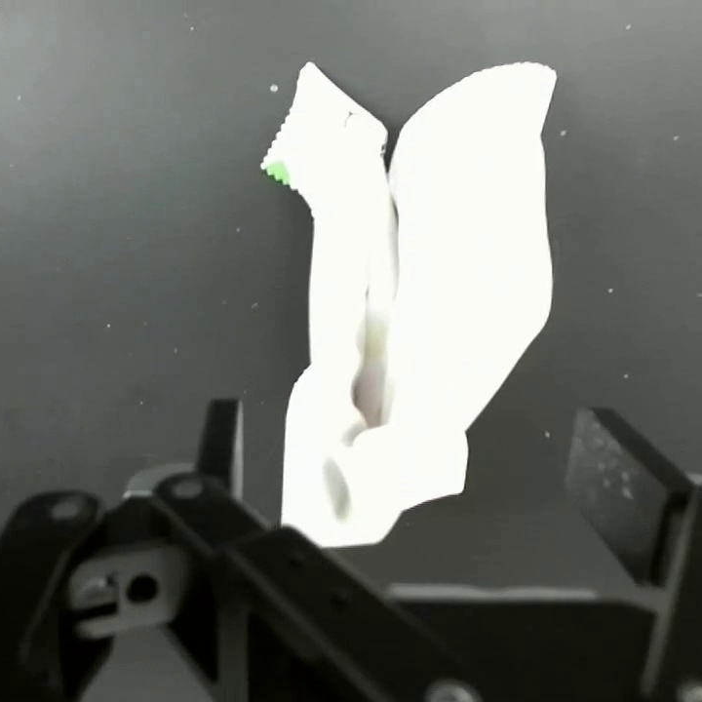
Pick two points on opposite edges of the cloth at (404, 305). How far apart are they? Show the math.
True span ≈ 7.7 cm
Opposite edges: (308, 305), (550, 305)
Apparent span = 550 - 308 = 242 px
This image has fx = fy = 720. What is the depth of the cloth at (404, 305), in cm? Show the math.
Distance from the camera = focal length × true span / apparent span = 720 × 7.7 / 242 = 22.9 cm
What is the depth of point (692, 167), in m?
0.24
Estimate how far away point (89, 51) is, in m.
0.27
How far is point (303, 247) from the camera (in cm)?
27.0
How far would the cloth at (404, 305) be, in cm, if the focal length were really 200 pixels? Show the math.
Distance from the camera = focal length × true span / apparent span = 200 × 7.7 / 242 = 6.4 cm
